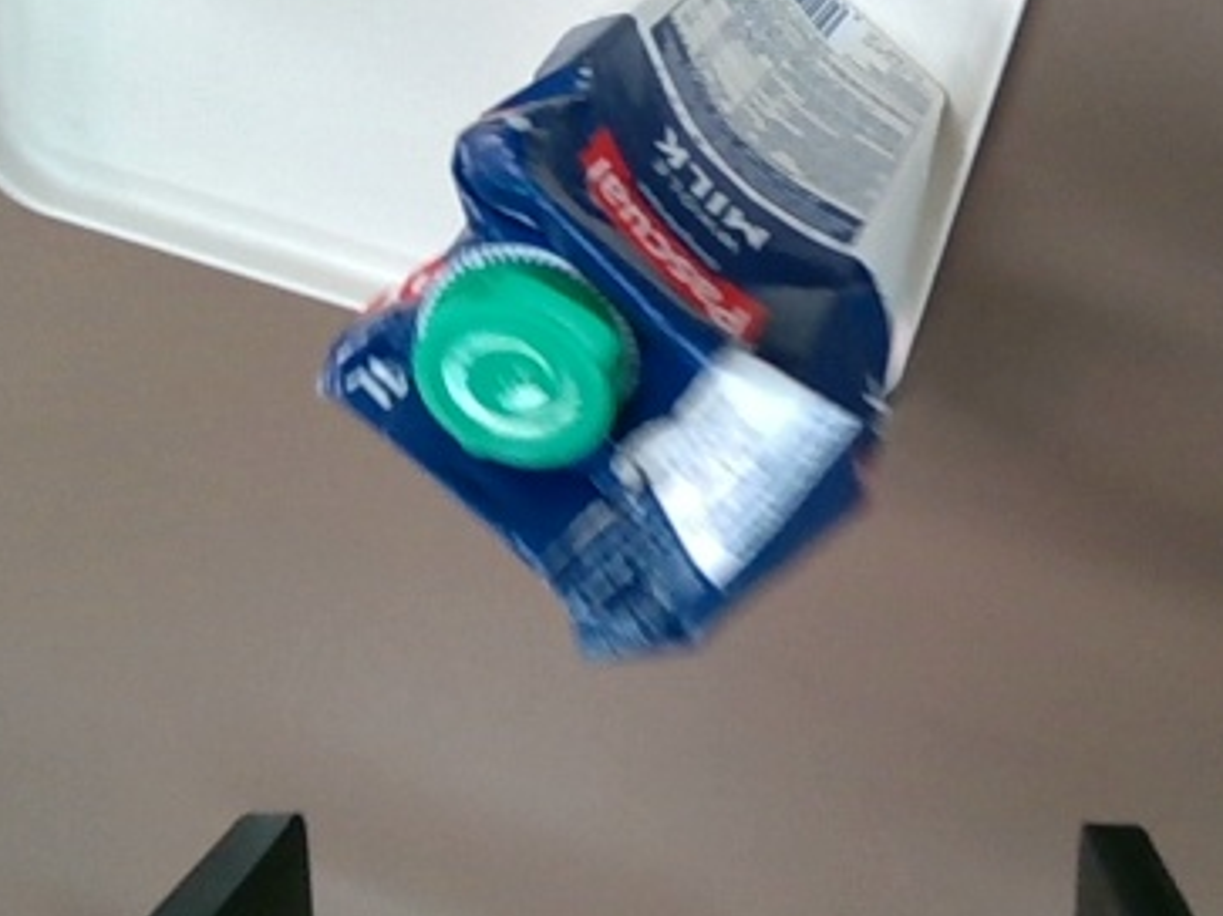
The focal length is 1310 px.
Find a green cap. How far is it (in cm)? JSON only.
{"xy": [520, 351], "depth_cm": 18.9}
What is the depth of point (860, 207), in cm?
26.0
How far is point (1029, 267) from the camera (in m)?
0.383
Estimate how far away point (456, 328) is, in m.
0.190
